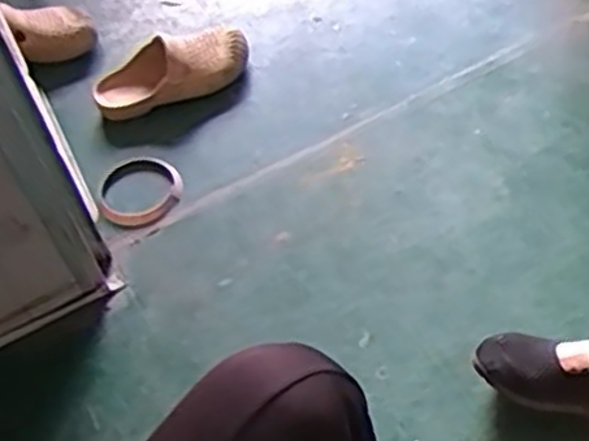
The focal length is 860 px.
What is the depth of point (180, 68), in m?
1.091
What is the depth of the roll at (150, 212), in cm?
109.1
